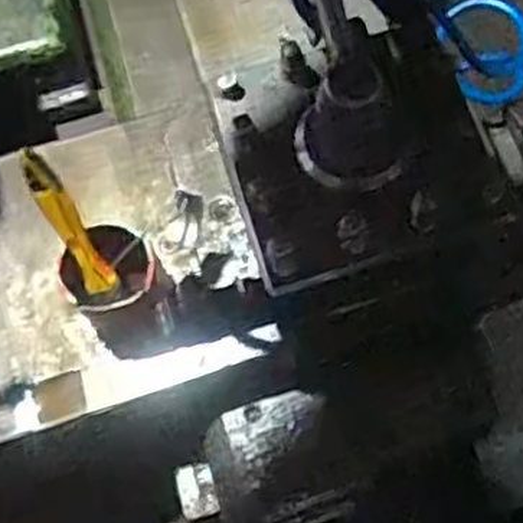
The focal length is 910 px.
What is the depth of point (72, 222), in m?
0.561
